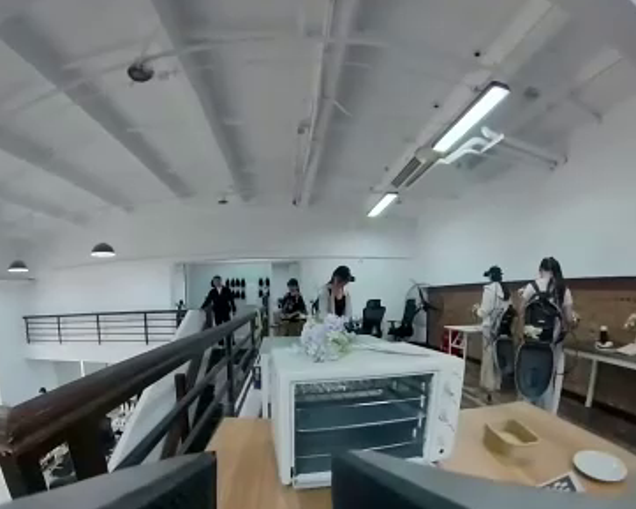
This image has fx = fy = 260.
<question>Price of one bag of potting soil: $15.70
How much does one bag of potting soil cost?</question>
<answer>$15.70</answer>
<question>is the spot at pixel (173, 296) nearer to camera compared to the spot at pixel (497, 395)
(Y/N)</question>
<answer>N</answer>
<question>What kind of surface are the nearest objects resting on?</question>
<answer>They are resting on a light wooden tabletop.</answer>
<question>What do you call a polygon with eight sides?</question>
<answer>A polygon with eight sides is called an octagon.</answer>
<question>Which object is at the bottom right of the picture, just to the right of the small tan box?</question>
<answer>It is a small white plate.</answer>
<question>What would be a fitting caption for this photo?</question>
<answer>A robot's-eye view of a busy upstairs workspace with a white countertop appliance in the foreground.</answer>
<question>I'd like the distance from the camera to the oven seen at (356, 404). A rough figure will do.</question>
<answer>0.5 metres</answer>
